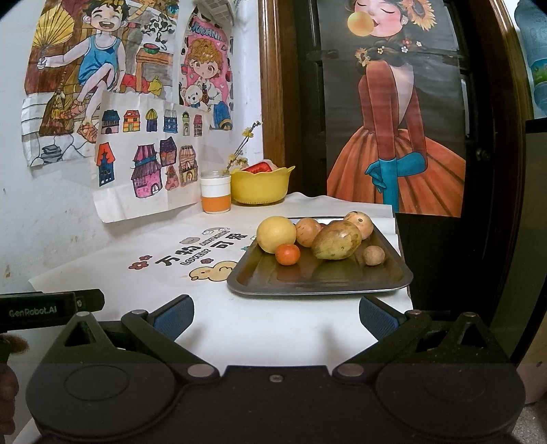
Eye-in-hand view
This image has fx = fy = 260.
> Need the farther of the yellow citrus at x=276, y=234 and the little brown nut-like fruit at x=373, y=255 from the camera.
yellow citrus
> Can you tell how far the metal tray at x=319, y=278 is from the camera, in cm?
29.4
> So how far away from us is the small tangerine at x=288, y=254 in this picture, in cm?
32.9
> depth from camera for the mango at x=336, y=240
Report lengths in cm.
31.9
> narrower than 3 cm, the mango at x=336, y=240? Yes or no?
no
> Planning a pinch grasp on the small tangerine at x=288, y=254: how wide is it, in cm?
3.3
